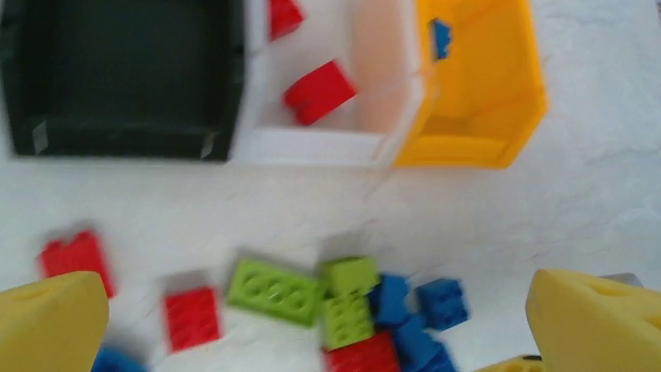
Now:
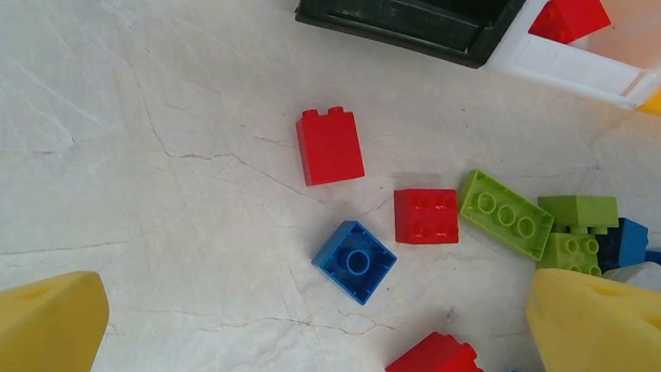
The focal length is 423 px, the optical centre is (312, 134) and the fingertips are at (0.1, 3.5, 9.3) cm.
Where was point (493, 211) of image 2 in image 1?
[262, 293]
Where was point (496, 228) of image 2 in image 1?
[269, 308]
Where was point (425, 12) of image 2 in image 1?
[145, 132]
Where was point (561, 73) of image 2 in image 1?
[309, 154]
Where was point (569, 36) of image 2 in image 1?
[313, 117]
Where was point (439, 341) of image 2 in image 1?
out of view
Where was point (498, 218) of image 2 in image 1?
[268, 298]
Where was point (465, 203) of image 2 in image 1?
[232, 292]
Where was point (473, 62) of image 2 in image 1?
[219, 162]
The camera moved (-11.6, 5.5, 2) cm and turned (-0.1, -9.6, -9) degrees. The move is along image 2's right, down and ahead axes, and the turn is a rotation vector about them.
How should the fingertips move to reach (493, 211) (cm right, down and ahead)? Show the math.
Same point in image 1: (262, 293)
Lens distortion: small
Without the rotation = (262, 293) rotated by (0.1, 9.6, 9) degrees = (309, 286)
Disparity in x = 309 - 493 = -184 px
Pixels from centre = 309 - 312 = -3 px
Depth = (focal length × move right - pixels from centre × move ahead) / disparity = (423 × (-11.6) - (-3) × 2) / (-184) = (-4906.8 - (-6)) / (-184) = -4900.8 / (-184) = 26.6 cm
Right of the camera = (x - centre x) × depth / focal length = (493 - 312) × 26.6 / 423 = 11.4 cm
Down from the camera = (y - centre y) × depth / focal length = (211 - 134) × 26.6 / 423 = 4.8 cm
Offset = (right, down, depth) - fingertips = (11.4, 4.8, 26.6) - (0.1, 3.5, 9.3) = (11.3, 1.3, 17.3) cm
Between the fingers? no
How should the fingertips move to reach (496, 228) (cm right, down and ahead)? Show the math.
Same point in image 1: (269, 308)
Lens distortion: small
Without the rotation = (269, 308) rotated by (0.1, 9.6, 9) degrees = (313, 302)
Disparity in x = 313 - 496 = -183 px
Pixels from centre = 313 - 312 = 1 px
Depth = (focal length × move right - pixels from centre × move ahead) / disparity = (423 × (-11.6) - 1 × 2) / (-183) = (-4906.8 - 2) / (-183) = -4908.8 / (-183) = 26.8 cm
Right of the camera = (x - centre x) × depth / focal length = (496 - 312) × 26.8 / 423 = 11.7 cm
Down from the camera = (y - centre y) × depth / focal length = (228 - 134) × 26.8 / 423 = 6.0 cm
Offset = (right, down, depth) - fingertips = (11.7, 6.0, 26.8) - (0.1, 3.5, 9.3) = (11.6, 2.5, 17.5) cm
Between the fingers? no
